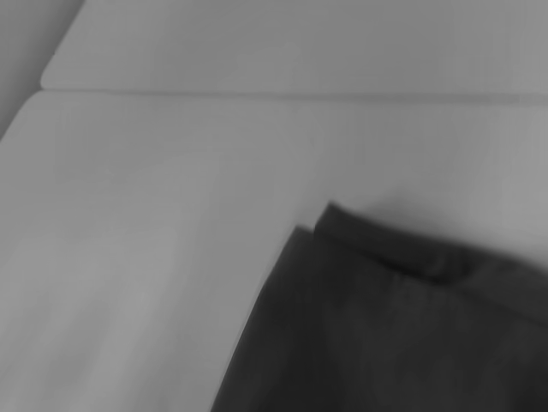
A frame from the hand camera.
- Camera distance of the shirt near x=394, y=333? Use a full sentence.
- In this image, the depth of the shirt near x=394, y=333 is roughly 30 cm.
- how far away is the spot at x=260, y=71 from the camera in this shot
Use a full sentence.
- The image puts the spot at x=260, y=71 at a depth of 47 cm.
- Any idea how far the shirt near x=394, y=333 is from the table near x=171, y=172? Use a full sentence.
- The distance of the shirt near x=394, y=333 from the table near x=171, y=172 is about 26 cm.
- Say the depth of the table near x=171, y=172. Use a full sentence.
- From the look of it, the table near x=171, y=172 is 47 cm from the camera.
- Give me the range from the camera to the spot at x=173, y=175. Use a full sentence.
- From the viewpoint of this photo, the spot at x=173, y=175 is 47 cm away.
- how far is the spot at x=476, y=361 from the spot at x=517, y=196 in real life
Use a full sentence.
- The spot at x=517, y=196 and the spot at x=476, y=361 are 10 cm apart.
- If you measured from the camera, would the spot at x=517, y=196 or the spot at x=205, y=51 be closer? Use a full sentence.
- Between the spot at x=517, y=196 and the spot at x=205, y=51, the lens is nearest to the spot at x=517, y=196.
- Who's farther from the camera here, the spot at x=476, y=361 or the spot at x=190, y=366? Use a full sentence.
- Checking the spot at x=476, y=361 against the spot at x=190, y=366, the farther from the camera turns out to be the spot at x=190, y=366.
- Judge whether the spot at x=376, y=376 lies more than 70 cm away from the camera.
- No
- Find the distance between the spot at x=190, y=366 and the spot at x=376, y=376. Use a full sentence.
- The distance of the spot at x=190, y=366 from the spot at x=376, y=376 is about 14 cm.
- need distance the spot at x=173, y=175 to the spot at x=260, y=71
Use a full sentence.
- The distance separating the spot at x=173, y=175 and the spot at x=260, y=71 is roughly 12 cm.
